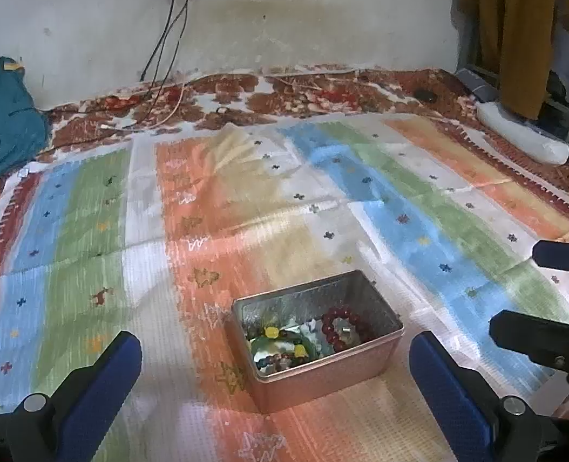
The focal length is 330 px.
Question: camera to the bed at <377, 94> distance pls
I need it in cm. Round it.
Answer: 107

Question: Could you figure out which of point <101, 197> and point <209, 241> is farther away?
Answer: point <101, 197>

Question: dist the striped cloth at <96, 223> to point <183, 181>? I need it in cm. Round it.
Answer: 18

